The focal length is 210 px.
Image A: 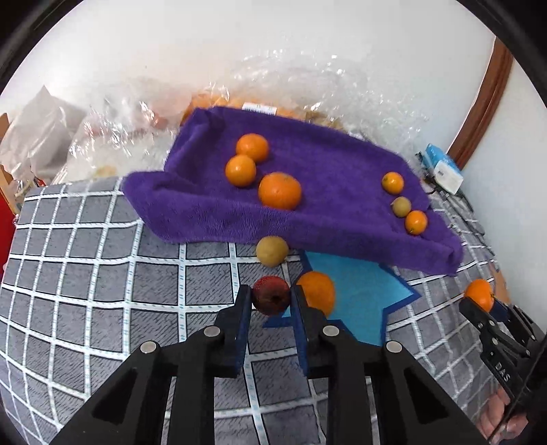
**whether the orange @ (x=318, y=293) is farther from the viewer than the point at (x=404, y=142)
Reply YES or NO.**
NO

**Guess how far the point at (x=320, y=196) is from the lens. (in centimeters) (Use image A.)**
The camera is 23.2 centimetres from the point at (x=320, y=196).

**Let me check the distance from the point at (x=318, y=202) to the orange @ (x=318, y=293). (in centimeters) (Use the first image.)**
Close to 11.6 centimetres.

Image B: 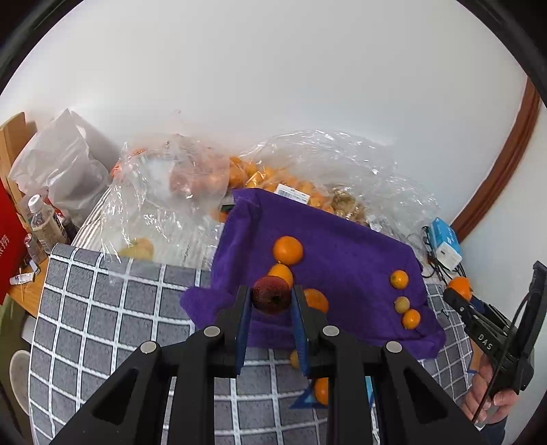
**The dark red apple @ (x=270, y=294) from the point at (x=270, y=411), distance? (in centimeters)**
15.5 centimetres or so.

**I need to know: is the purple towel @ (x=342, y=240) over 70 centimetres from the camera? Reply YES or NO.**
NO

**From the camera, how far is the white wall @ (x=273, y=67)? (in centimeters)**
27.9 centimetres.

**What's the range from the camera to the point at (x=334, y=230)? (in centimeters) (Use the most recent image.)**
34.2 centimetres from the camera.

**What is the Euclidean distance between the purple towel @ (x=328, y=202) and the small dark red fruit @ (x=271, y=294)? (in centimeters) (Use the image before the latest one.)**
About 15.4 centimetres apart.

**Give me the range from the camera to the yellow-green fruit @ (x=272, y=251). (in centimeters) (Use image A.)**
16.1 centimetres.

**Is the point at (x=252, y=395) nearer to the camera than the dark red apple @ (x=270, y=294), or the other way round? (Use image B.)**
The dark red apple @ (x=270, y=294) is nearer.

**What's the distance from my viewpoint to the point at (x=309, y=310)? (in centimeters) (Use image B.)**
The camera is 9.0 centimetres from the point at (x=309, y=310).

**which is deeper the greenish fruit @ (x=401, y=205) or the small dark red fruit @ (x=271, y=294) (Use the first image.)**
The greenish fruit is farther.

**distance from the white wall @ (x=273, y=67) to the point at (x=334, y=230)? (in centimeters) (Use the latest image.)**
Close to 30.8 centimetres.

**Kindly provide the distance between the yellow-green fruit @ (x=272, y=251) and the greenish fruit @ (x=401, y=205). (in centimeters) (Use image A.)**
Around 19.1 centimetres.

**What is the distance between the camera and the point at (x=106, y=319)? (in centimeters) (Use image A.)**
The depth is 11.5 centimetres.

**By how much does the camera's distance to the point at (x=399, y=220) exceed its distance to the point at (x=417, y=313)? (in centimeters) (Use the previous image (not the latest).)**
Roughly 6.9 centimetres farther from the camera.

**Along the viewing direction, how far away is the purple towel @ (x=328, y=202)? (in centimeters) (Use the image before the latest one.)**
Estimated at 22.8 centimetres.

